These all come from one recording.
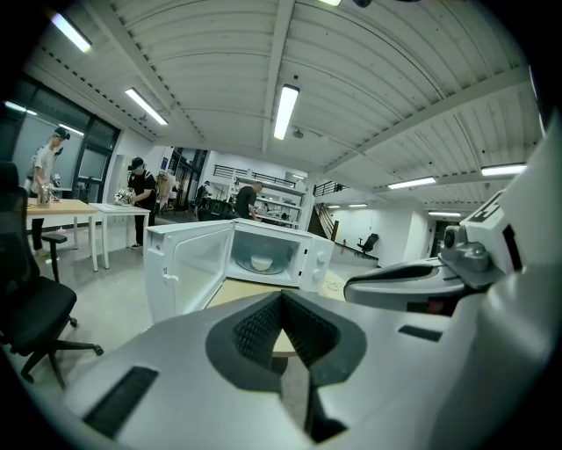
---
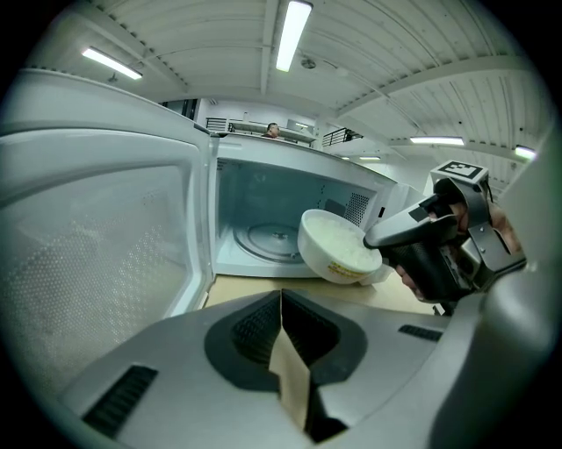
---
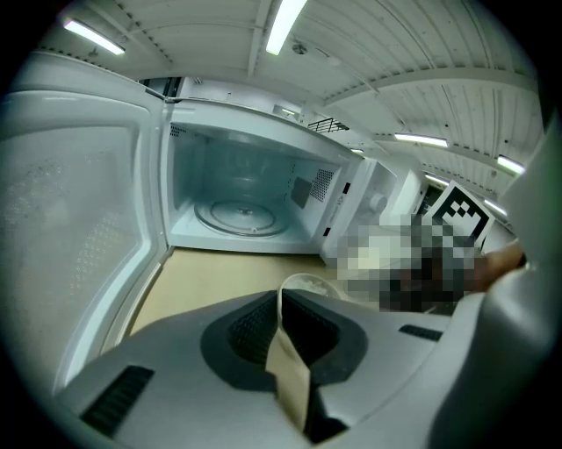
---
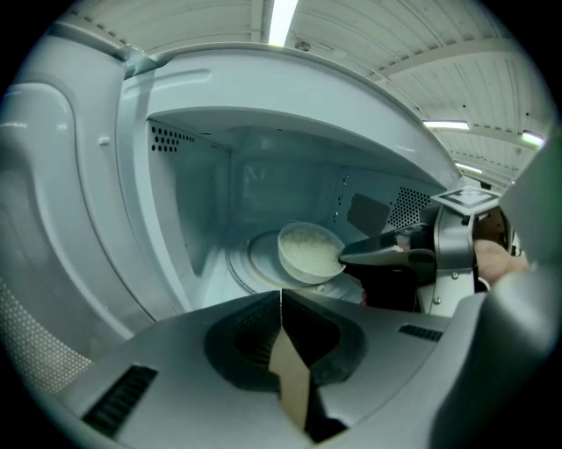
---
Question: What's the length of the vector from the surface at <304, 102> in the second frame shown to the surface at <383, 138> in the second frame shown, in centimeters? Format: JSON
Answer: {"answer_cm": 260}

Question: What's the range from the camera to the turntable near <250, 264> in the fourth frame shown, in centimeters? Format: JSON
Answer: {"answer_cm": 21}

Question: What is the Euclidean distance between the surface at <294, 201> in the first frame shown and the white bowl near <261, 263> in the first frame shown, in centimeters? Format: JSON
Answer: {"answer_cm": 357}

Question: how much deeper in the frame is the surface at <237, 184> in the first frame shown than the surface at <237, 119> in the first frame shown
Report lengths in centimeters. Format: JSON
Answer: {"answer_cm": 110}

